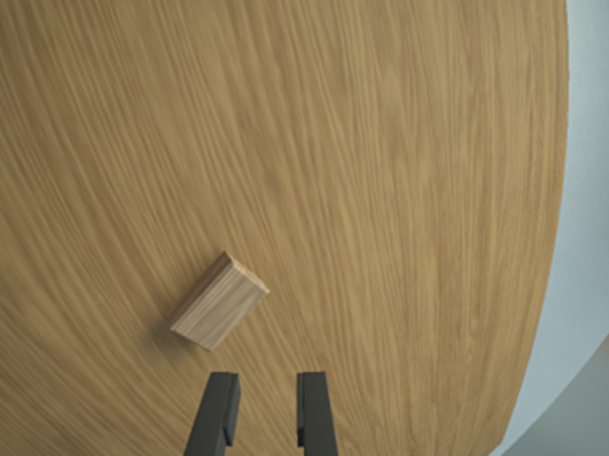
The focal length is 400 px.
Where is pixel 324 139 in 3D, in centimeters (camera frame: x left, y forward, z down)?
(-0.9, 18.7, -4.2)

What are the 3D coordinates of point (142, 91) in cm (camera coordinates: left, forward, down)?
(6.1, 13.8, -5.2)

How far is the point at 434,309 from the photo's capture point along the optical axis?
0.292 meters

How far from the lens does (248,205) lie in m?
0.180

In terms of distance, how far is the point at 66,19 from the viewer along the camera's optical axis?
11.3 centimetres

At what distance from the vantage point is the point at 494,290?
1.098 feet

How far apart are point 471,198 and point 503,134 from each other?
53mm

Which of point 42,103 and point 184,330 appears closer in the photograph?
point 42,103

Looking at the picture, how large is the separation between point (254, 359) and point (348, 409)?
4.57 inches

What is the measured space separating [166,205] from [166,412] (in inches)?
4.86

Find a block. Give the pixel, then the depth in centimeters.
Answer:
(216,302), 17.5 centimeters

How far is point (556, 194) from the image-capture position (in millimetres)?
334

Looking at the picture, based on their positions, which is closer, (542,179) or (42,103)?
(42,103)

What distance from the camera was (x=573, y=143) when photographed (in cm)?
171.0

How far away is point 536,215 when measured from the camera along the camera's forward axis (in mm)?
326

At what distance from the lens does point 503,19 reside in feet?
0.705

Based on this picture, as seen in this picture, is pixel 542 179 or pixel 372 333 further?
pixel 542 179

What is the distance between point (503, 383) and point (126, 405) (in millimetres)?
470
